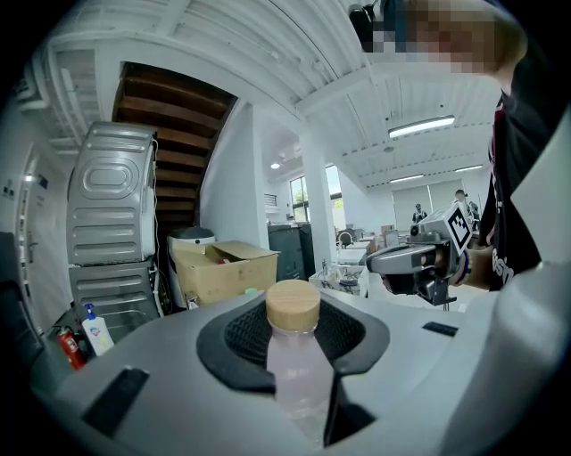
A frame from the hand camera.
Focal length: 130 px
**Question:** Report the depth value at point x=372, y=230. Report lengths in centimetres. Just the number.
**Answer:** 586.2

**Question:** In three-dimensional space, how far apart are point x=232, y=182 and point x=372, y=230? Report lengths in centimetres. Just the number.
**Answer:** 655.7

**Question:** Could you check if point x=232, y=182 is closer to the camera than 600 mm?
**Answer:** no

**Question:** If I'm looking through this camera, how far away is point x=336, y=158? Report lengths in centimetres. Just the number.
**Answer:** 284.3

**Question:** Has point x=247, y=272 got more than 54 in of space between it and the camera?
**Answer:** no

